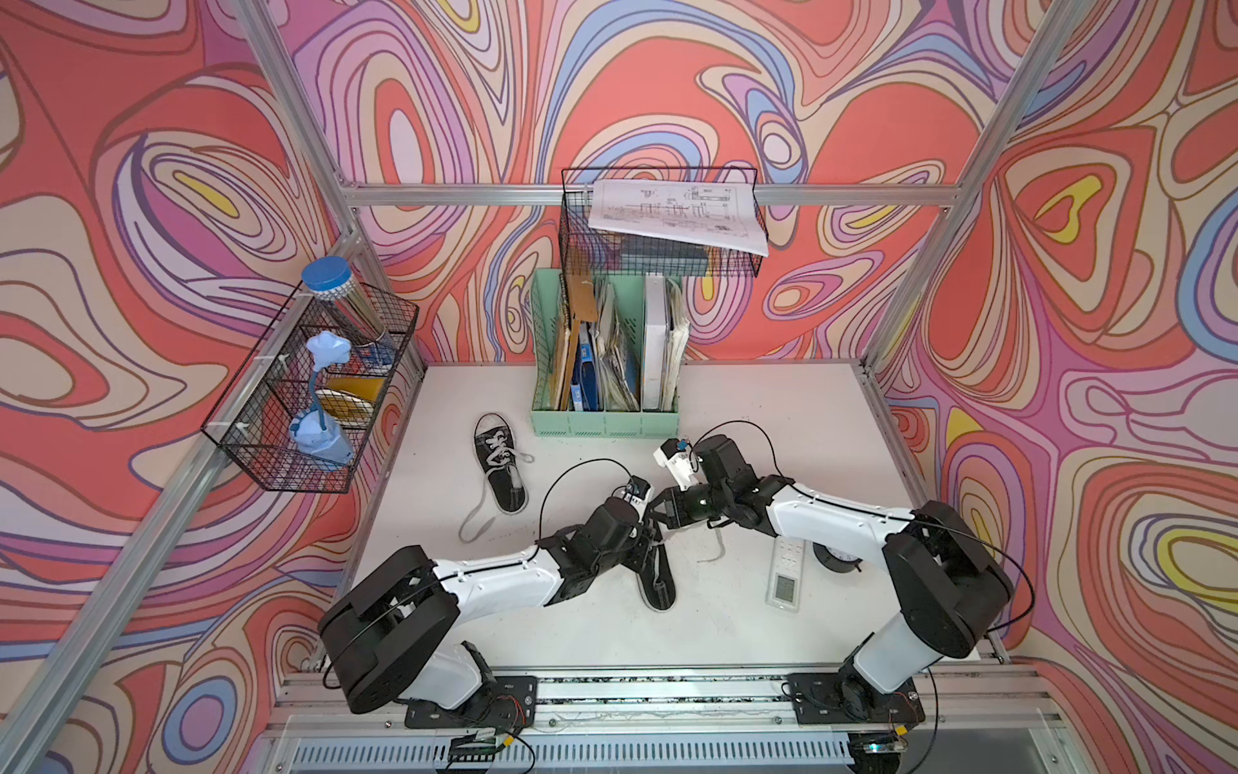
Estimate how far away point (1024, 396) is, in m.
0.787
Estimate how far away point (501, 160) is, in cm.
89.0
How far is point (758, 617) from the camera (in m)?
0.842
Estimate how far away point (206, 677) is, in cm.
63.1
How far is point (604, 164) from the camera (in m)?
0.897
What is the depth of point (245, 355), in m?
0.662
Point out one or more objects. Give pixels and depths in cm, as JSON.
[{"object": "white printed paper sheet", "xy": [727, 214], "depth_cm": 85.1}, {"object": "white remote control", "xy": [784, 580], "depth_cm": 86.1}, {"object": "white book in organizer", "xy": [654, 312], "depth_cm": 94.6}, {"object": "green perforated file organizer", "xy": [625, 292], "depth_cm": 108.0}, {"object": "blue lidded jar", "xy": [330, 280], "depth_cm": 70.2}, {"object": "aluminium base rail", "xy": [1020, 729], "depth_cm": 73.1}]
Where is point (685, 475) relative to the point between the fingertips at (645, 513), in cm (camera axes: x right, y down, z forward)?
6.5, -7.7, -5.4
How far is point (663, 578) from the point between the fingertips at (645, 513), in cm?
11.9
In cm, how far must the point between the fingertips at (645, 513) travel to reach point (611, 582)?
14.6
